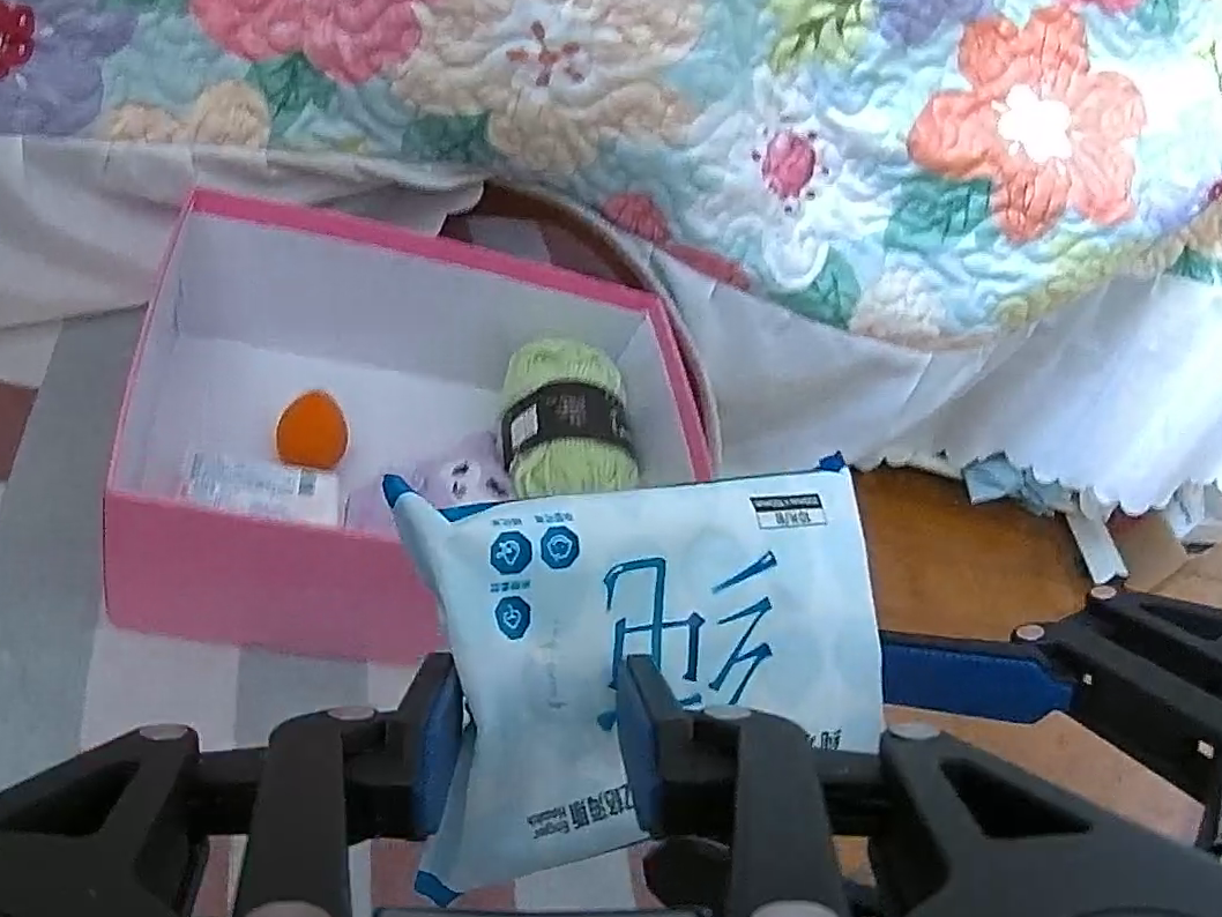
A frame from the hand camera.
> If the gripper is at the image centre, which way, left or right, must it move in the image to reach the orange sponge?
left
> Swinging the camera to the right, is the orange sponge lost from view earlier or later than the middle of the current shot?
earlier
